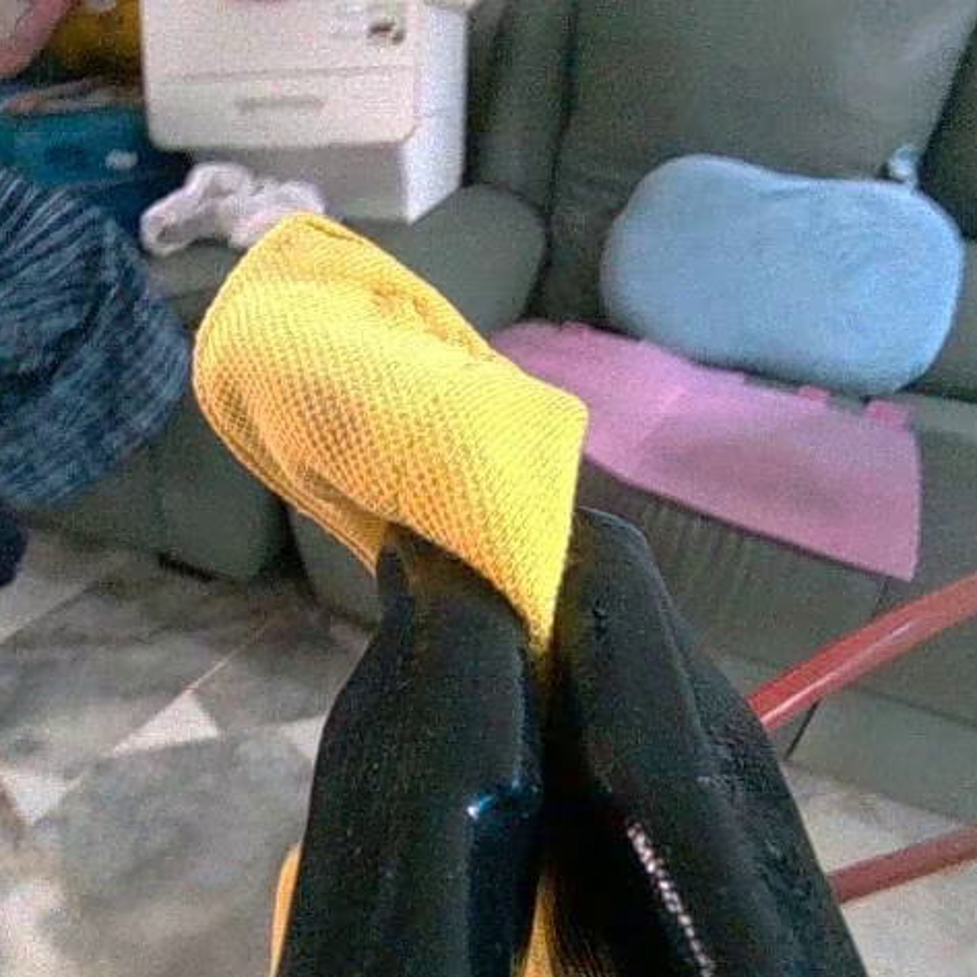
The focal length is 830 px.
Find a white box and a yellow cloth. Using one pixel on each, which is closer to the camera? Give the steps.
White box: at (337, 93), depth ≈ 99.8 cm
Yellow cloth: at (343, 381), depth ≈ 8.2 cm
Depths: 8.2 < 99.8
Closer: yellow cloth
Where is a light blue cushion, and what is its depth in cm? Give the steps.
Location: (783, 248)
Edge pixels: (610, 237), (955, 304)
Span in pixels = √((955 − 610)² + (304 − 237)²) = 351 px
Actual span ≈ 45.8 cm
Depth = focal length × actual span / span in pixels = 830 × 45.8 / 351 = 108.3 cm
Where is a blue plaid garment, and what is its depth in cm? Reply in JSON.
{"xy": [7, 298], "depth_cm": 76.5}
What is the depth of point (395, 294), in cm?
9.8
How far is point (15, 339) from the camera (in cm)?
78.1
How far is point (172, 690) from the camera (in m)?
1.150
